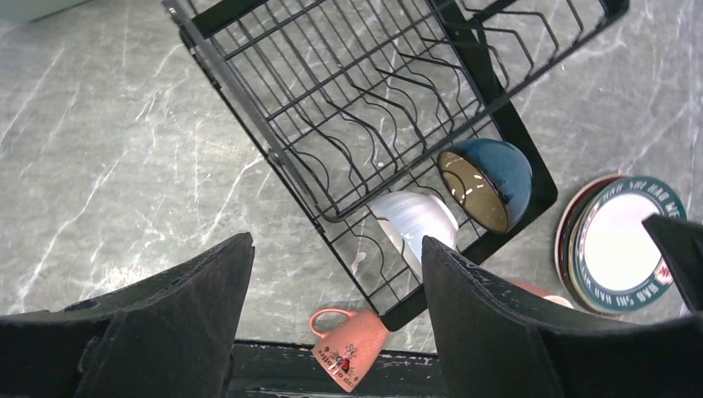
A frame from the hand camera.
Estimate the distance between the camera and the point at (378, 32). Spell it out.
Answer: Forty-six centimetres.
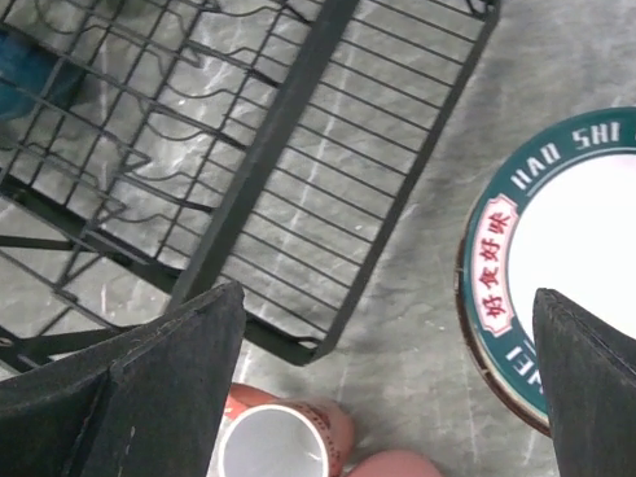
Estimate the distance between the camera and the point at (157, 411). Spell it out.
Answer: Eleven centimetres.
